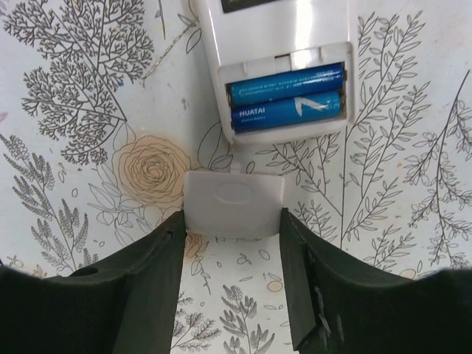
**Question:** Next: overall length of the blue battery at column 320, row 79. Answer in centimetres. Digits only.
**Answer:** 4.3

